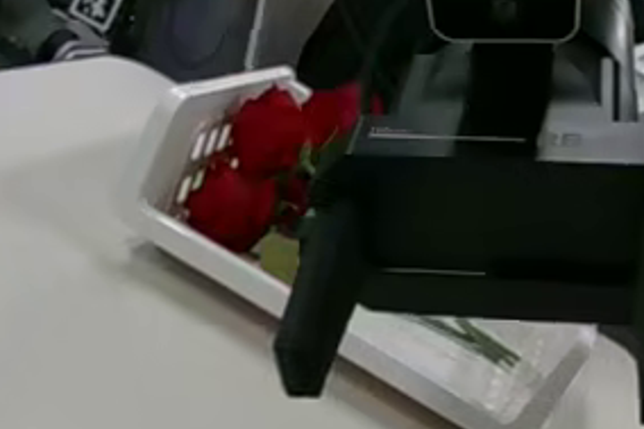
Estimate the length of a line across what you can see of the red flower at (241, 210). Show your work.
Physical size ≈ 6.3 cm
Endpoints: (198, 189), (269, 225)
Size in the image = √((269 - 198)² + (225 - 189)²) = 80 px
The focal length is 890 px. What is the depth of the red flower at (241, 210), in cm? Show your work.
Distance = focal length × physical size / size in the image = 890 × 6.3 / 80 = 70.1 cm
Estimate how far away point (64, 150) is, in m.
0.753
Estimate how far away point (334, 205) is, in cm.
28.6
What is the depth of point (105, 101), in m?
0.896
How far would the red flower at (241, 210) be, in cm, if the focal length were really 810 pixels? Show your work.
Distance = focal length × physical size / size in the image = 810 × 6.3 / 80 = 63.8 cm
